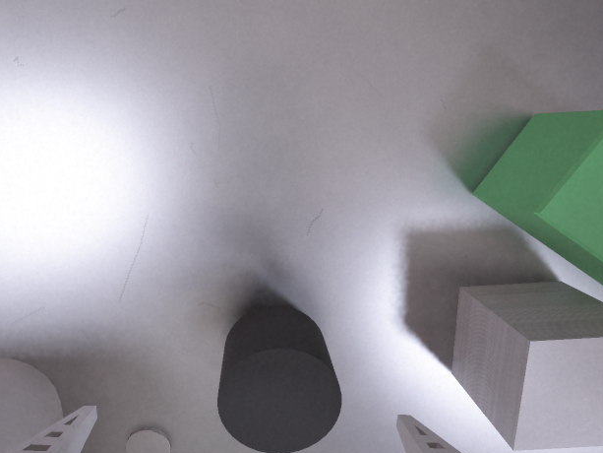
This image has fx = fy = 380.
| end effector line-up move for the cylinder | Right 0.4 in / up 0.1 in. |
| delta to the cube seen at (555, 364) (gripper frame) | Right 3.8 in / up 0.6 in / forward 0.3 in. |
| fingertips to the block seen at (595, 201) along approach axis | 0.5 in. |
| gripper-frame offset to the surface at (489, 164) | Right 3.5 in / up 2.9 in / forward 1.8 in. |
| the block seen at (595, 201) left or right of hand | Right. |
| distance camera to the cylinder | 5.1 in. |
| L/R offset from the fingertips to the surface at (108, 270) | Left 2.3 in. |
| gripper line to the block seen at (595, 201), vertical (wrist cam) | Up 2.5 in. |
